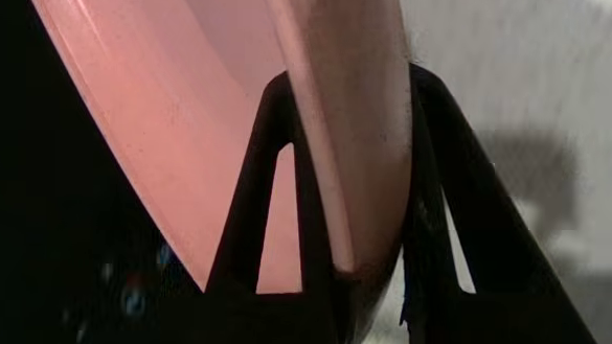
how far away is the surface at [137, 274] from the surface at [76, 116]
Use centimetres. It's about 8.3 centimetres.
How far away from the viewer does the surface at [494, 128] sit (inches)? It's roughly 9.3 inches from the lens.
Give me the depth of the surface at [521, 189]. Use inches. That's 9.1 inches.
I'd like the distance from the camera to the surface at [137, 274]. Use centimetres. It's roughly 29.0 centimetres from the lens.
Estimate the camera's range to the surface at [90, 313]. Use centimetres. I'd say 30.2 centimetres.
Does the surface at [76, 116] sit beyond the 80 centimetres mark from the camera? No.
